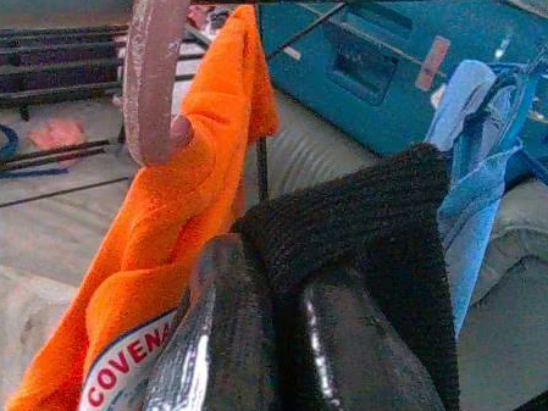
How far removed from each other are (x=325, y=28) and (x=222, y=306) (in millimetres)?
832

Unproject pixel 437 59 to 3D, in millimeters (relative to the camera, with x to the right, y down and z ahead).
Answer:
(224, -201, 709)

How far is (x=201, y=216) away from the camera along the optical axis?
0.122 m

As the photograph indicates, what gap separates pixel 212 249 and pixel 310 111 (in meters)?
0.851

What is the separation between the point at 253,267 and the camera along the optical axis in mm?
76

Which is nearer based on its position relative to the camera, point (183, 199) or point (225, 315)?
point (225, 315)

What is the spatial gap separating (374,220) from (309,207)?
0.011 m

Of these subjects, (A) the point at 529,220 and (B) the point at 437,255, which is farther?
(A) the point at 529,220

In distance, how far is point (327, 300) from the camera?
6.7 cm

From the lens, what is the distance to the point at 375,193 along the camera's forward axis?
0.268ft

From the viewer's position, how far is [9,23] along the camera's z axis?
2.80 inches

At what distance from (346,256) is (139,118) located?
4.0 cm

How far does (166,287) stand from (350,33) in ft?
2.496

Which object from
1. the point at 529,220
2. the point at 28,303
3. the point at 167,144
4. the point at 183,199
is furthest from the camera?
the point at 28,303

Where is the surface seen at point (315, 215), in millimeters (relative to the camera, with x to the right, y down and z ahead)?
(6, 2, 78)

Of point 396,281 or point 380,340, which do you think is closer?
point 380,340

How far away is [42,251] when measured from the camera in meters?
0.990

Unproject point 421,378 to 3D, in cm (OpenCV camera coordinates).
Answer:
(1.9, 2.2, 6.3)

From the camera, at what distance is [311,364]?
62mm

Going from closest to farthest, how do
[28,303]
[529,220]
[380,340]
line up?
[380,340] < [529,220] < [28,303]

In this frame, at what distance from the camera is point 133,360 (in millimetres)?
105

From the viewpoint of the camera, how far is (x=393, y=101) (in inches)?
30.48

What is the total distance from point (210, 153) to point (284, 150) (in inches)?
31.28
